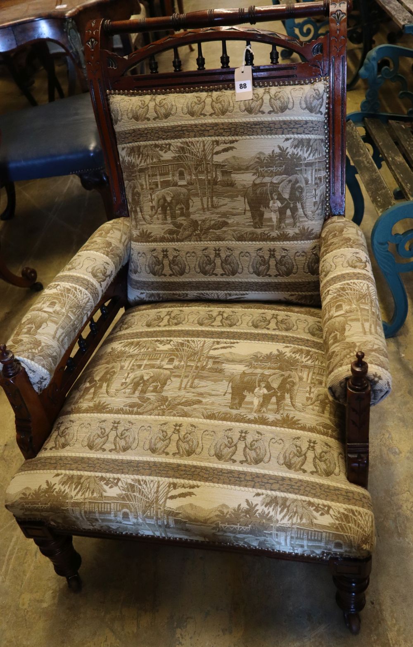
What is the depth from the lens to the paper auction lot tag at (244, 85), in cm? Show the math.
Edge pixels: (243, 65), (244, 100)
Actual span across the view ≈ 7.8 cm
Span in pixels = √((244 − 243)² + (100 − 65)²) = 35 px
Focal length ≈ 530 px
Depth = focal length × actual span ÷ span in pixels = 530 × 7.8 ÷ 35 = 118.1 cm
